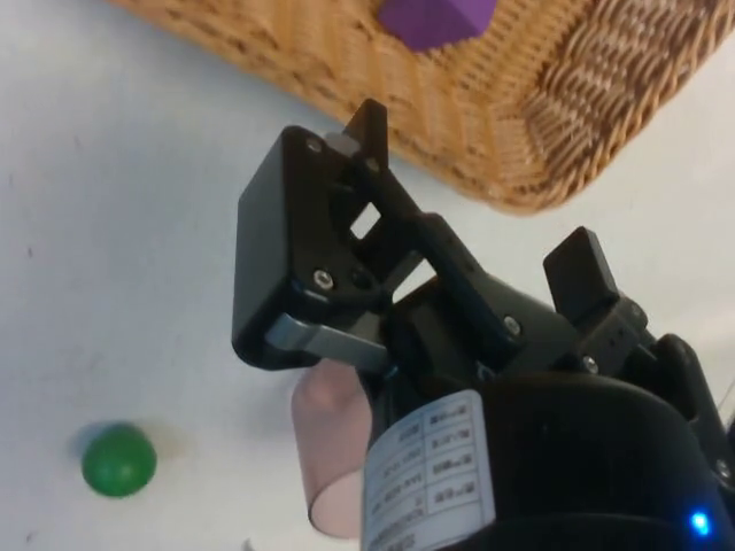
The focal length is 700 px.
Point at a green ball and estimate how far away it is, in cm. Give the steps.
Pixel: (118, 462)
Endpoints: (95, 438), (143, 486)
Size in the image = √((143 - 95)² + (486 - 438)²) = 68 px
Actual size ≈ 4.2 cm
Depth = focal length × actual size / size in the image = 700 × 4.2 / 68 = 43.2 cm
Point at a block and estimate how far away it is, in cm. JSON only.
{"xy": [427, 23], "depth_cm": 30.6}
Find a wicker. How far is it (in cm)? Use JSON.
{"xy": [517, 114], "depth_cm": 36.2}
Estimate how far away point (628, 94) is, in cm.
32.2
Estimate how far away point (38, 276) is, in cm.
36.9
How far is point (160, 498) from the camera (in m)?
0.50
